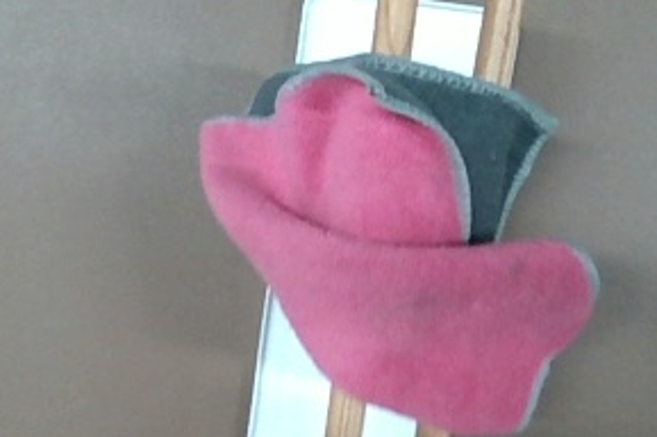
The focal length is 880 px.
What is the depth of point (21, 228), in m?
0.456
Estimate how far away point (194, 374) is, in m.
0.468
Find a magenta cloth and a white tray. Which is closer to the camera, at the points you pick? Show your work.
Magenta cloth: pixel (337, 194), depth ~ 32.7 cm
White tray: pixel (337, 17), depth ~ 42.8 cm
Comparison: 32.7 < 42.8
Closer to the camera: magenta cloth
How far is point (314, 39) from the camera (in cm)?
43.0
